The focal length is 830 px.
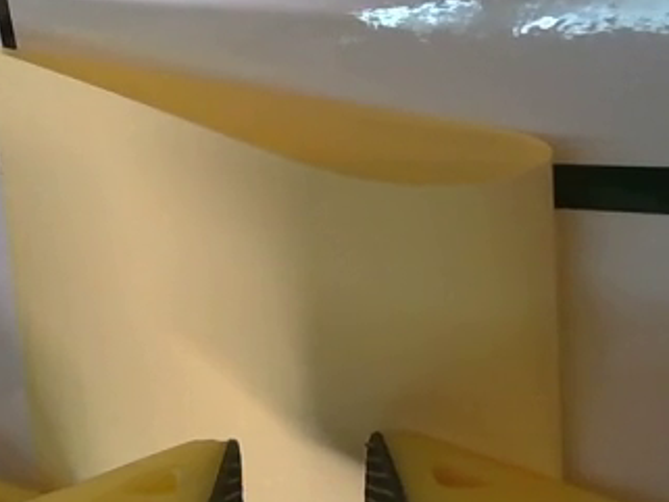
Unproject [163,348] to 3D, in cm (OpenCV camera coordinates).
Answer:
(-2.4, 1.4, 11.6)

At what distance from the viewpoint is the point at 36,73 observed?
0.114 meters

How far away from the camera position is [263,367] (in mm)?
103

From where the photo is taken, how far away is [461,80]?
0.249 ft

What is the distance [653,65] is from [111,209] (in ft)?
0.243

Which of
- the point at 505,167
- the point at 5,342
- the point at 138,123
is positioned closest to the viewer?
the point at 505,167

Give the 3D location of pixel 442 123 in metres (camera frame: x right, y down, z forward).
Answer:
(0.010, -0.012, 0.078)

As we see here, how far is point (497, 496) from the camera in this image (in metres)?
0.076

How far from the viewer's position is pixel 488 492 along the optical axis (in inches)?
3.03

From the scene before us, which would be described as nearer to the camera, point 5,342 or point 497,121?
point 497,121

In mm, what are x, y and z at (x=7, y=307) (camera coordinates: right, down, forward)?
(-57, 10, 142)

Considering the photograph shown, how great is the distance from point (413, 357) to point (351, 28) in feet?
0.113

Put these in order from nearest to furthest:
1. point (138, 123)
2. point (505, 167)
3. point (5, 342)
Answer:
point (505, 167) → point (138, 123) → point (5, 342)

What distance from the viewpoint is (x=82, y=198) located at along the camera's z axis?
11.7 cm

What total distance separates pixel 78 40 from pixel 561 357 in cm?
7.4

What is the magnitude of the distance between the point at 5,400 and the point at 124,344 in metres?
0.046

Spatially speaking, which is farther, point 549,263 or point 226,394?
point 226,394

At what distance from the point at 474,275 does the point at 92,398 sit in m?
0.077

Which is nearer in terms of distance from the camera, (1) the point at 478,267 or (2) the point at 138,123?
(1) the point at 478,267

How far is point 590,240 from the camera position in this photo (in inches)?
2.90

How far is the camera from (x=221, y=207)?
0.322 ft

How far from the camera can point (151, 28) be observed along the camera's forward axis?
0.325 ft
